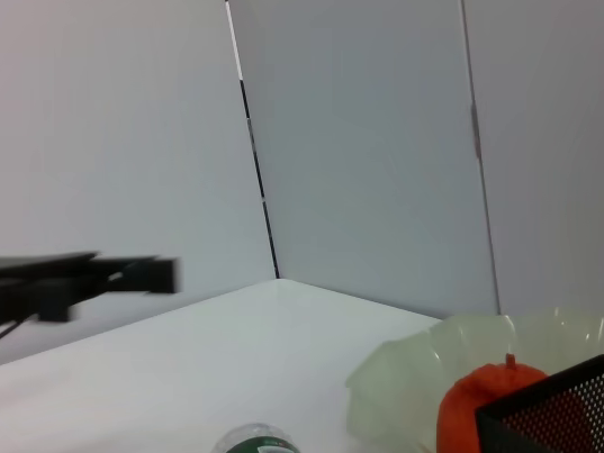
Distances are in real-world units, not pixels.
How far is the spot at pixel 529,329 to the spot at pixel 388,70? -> About 29.9 cm apart.
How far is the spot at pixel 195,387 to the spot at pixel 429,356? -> About 23.6 cm apart.
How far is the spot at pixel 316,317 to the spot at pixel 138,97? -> About 35.4 cm apart.
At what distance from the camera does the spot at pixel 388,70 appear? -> Close to 67.2 cm.
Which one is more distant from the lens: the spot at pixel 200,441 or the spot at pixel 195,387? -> Farther: the spot at pixel 195,387
